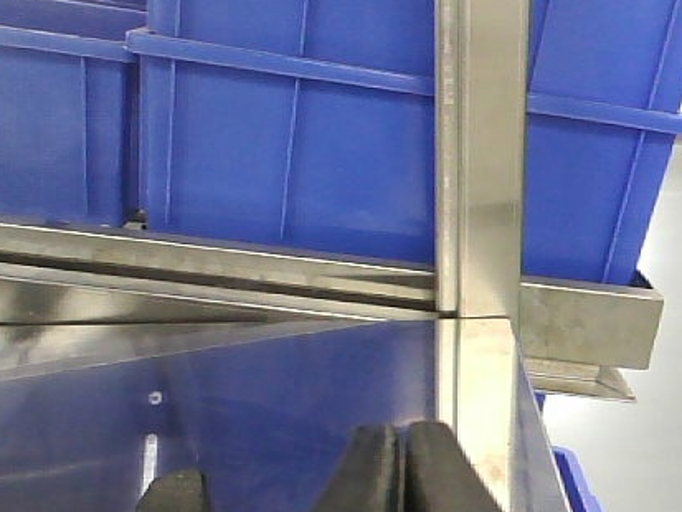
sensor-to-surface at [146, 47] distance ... 66.4 cm
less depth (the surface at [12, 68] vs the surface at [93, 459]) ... The surface at [93, 459]
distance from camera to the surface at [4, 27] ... 69.8 cm
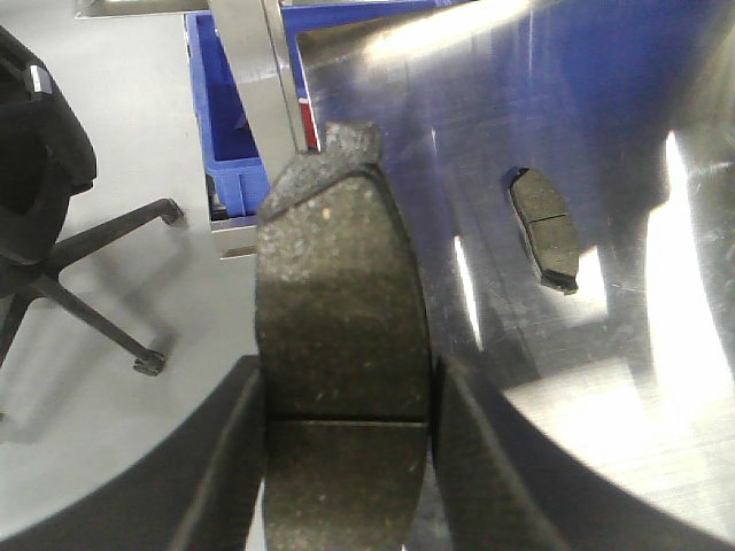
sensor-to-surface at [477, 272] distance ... 42.9 cm
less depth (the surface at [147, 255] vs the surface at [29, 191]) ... The surface at [29, 191]
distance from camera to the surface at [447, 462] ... 10.3 cm
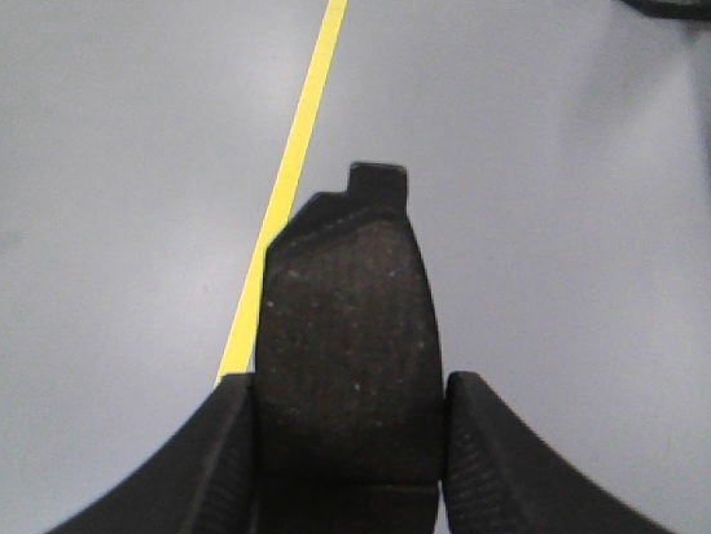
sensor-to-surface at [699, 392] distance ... 120.7 cm
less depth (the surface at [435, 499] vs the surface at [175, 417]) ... The surface at [435, 499]
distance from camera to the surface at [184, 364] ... 122.1 cm
